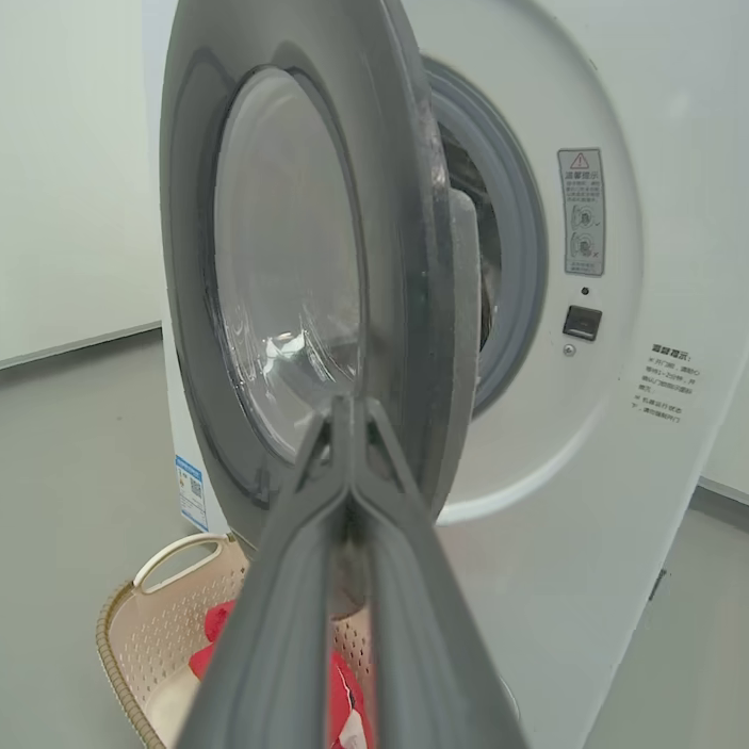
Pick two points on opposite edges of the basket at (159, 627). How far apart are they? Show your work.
Physical size ~ 19.1 cm
Edge pixels: (124, 710), (199, 534)
Apparent size = sqrt((199 - 124)**2 + (710 - 534)**2) = 191 px
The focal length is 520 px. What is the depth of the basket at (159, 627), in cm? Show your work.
Distance from the camera = focal length * physical size / apparent size = 520 * 19.1 / 191 = 52.0 cm
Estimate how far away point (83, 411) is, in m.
1.162
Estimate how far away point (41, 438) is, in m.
1.057
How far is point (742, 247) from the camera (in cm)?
26.7
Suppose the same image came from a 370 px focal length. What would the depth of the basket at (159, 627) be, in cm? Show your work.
Distance from the camera = focal length * physical size / apparent size = 370 * 19.1 / 191 = 37.0 cm
